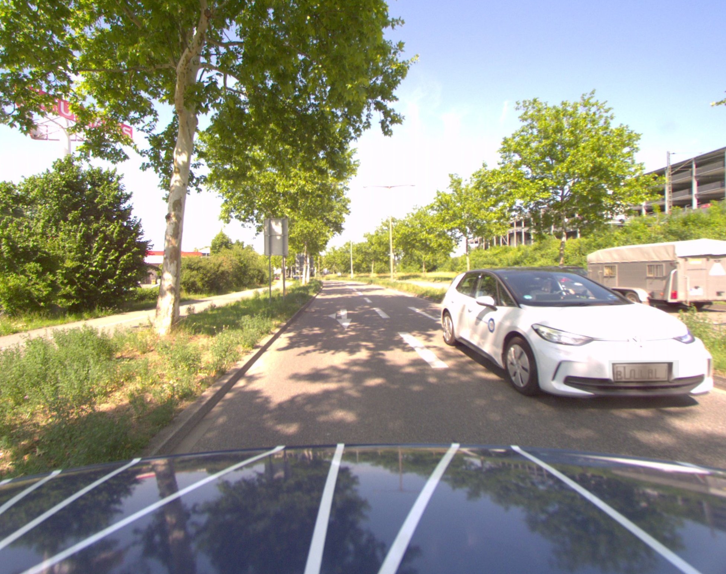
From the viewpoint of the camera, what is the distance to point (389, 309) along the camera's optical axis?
1475 centimetres

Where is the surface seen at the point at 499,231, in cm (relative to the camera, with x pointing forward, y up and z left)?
(3691, 592, -1436)

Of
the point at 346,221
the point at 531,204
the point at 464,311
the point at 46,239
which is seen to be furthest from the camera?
the point at 346,221

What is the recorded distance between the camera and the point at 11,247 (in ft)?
34.6

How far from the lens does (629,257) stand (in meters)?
12.5

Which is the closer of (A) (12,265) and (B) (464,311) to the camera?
(B) (464,311)

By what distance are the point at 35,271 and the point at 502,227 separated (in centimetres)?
3986

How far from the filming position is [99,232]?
43.1 feet

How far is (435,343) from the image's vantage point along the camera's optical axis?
25.7 feet

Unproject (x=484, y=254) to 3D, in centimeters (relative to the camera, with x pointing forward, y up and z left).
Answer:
(7113, 674, -2469)

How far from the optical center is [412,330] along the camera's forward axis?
9501 millimetres

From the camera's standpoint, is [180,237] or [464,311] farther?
[180,237]

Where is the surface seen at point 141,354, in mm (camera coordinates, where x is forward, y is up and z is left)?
(6061, -1251, 4100)

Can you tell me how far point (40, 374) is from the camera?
4128 millimetres

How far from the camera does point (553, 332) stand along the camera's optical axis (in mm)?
4476

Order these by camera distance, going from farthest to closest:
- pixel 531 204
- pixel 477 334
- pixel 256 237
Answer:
pixel 531 204 → pixel 256 237 → pixel 477 334

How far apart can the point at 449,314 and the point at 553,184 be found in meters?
18.3

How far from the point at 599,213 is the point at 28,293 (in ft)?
95.8

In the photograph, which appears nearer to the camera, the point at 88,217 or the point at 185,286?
the point at 88,217

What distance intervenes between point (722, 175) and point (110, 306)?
95.1 meters

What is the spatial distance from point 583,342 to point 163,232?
7.55 m

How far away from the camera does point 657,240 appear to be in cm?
3131

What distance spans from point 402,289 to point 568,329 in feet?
68.0
